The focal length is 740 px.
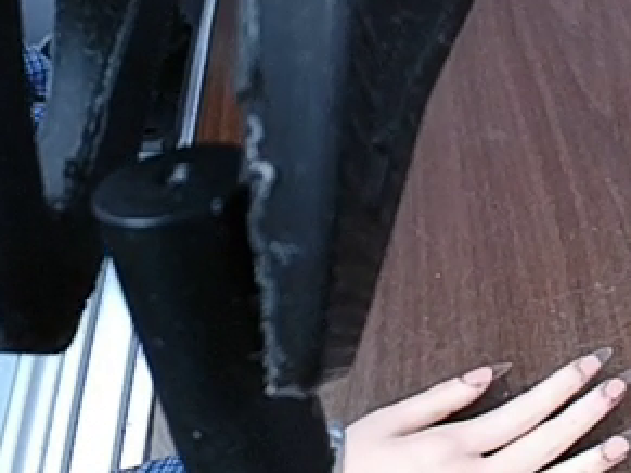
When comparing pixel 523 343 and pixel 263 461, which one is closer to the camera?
pixel 263 461

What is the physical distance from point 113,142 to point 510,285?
13.52 inches

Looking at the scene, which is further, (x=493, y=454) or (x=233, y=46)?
(x=233, y=46)

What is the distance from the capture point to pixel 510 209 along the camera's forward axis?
0.423m

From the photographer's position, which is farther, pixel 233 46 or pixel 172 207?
pixel 233 46

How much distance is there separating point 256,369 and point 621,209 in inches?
15.52

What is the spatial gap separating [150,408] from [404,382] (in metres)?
0.136

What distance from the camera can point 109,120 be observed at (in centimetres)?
8.2

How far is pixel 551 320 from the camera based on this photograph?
0.383m

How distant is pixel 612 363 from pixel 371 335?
13.0 cm

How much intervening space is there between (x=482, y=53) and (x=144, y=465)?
0.342 metres

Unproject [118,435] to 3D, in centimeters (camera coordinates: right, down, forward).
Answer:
(-10.5, 11.0, 38.2)

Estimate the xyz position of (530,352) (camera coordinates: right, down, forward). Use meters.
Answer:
(0.113, 0.063, 0.376)

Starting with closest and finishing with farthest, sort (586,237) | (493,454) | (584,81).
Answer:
(493,454) → (586,237) → (584,81)

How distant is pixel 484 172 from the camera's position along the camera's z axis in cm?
43.8

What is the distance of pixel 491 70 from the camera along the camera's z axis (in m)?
0.480

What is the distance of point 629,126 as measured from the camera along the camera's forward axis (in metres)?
0.438

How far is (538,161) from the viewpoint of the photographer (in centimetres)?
43.7

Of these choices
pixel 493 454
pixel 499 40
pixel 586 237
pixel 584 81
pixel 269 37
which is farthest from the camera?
pixel 499 40

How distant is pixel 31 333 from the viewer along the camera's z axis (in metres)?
0.066

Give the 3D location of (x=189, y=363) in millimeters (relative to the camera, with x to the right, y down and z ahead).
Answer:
(-10, 11, 61)

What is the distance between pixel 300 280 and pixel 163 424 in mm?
352

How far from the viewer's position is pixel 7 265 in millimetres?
62
